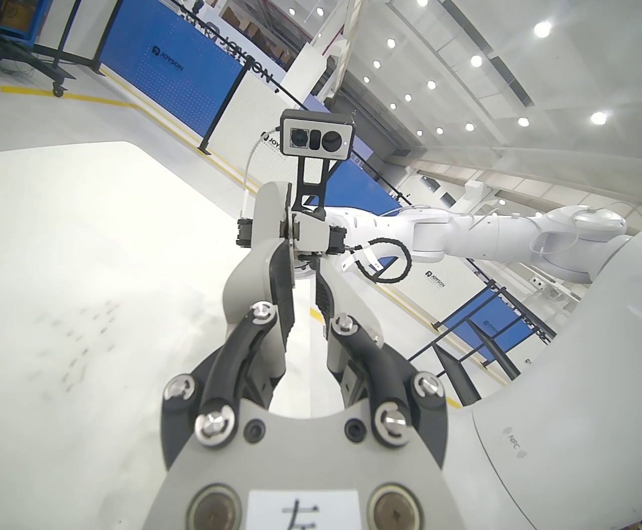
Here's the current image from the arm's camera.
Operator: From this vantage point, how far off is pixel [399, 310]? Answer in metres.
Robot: 3.577 metres
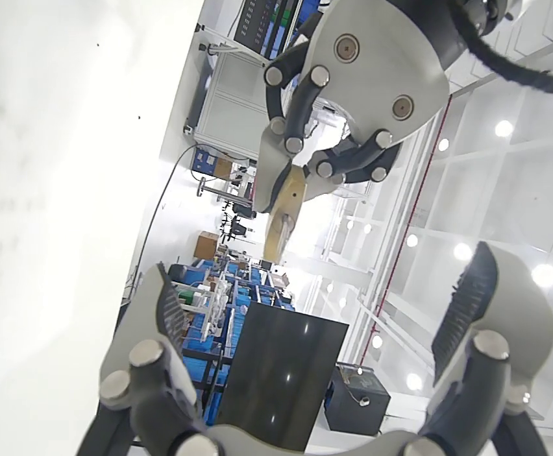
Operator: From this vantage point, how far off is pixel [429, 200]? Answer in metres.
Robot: 5.102 metres
